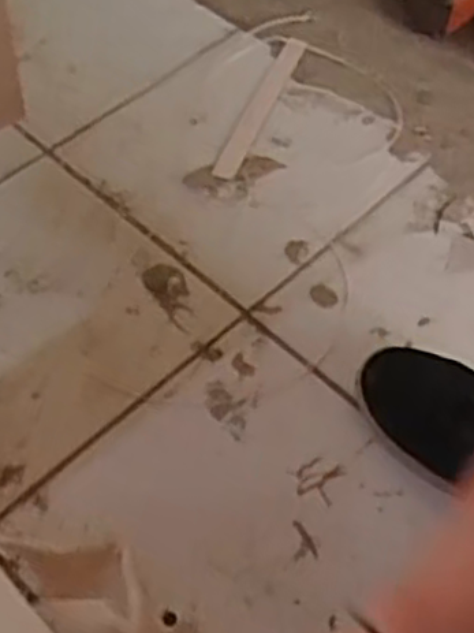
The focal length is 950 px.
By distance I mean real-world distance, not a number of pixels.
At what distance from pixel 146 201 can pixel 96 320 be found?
0.491 feet

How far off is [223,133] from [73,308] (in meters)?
0.271

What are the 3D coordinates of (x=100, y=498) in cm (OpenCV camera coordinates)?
(-11.0, 14.5, 77.7)

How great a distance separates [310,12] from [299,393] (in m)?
0.512

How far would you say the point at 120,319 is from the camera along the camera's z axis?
88.3 cm

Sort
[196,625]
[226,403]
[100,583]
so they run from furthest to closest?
[226,403], [196,625], [100,583]

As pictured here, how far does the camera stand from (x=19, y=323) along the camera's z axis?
884 millimetres

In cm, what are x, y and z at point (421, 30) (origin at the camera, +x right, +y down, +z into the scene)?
(21.8, -33.6, 110.4)

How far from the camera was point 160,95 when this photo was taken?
3.454ft

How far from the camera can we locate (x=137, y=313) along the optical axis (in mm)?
885

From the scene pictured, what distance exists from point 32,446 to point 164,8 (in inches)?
24.49

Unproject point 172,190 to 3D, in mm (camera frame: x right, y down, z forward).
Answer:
(-67, -130, 979)

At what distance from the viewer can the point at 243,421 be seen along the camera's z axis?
831mm

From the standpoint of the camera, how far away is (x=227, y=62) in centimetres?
110.3

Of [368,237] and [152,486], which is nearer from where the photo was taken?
[152,486]

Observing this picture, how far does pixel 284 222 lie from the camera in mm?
954

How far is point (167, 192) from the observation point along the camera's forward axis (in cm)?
98.4

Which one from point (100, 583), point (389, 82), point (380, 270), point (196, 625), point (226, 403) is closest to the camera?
point (100, 583)

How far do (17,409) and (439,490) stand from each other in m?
0.358

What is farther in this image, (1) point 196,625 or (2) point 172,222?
(2) point 172,222

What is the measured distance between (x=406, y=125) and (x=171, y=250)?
12.01 inches

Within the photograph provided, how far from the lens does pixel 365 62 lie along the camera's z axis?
1.090m

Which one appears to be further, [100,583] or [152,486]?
[152,486]
